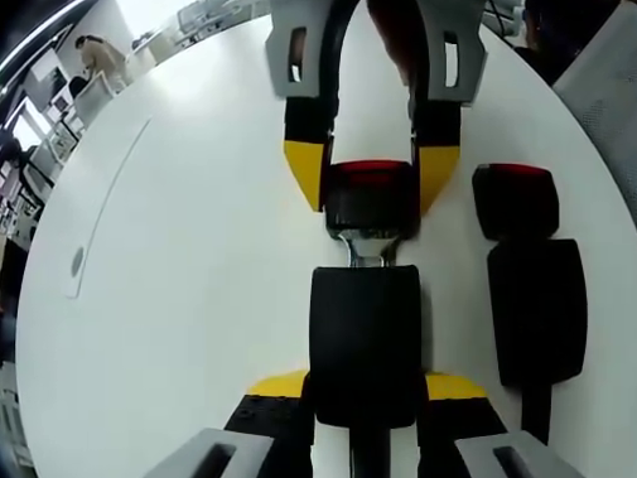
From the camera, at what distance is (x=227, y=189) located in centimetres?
21.2

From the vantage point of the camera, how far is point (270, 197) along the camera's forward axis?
0.642 ft

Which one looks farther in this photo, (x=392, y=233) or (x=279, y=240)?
(x=279, y=240)

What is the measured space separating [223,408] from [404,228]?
15.7cm

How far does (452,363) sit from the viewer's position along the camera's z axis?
4.68 inches

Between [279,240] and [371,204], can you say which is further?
[279,240]

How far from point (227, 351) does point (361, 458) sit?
0.101 m

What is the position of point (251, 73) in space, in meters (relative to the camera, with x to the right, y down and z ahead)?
(-0.102, -0.227, 0.316)

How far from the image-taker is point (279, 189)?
19.7 cm

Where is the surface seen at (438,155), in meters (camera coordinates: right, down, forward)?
(0.060, -0.043, 0.123)

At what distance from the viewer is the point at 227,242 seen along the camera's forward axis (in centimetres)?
18.7

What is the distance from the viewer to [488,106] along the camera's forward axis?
0.192 meters

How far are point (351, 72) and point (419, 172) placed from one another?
0.648 ft

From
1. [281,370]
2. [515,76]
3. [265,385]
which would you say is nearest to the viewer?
[265,385]

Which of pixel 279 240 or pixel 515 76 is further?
pixel 515 76

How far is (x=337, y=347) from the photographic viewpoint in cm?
10.7

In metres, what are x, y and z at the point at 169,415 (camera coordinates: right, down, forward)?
(-0.114, 0.123, 0.141)

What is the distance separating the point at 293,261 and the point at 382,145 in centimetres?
11.0

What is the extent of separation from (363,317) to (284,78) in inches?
4.70

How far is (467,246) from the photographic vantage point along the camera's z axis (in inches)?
5.67

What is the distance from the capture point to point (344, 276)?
11.9 centimetres

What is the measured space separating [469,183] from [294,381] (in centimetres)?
16.4

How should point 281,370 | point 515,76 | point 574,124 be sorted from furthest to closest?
point 515,76 > point 574,124 > point 281,370
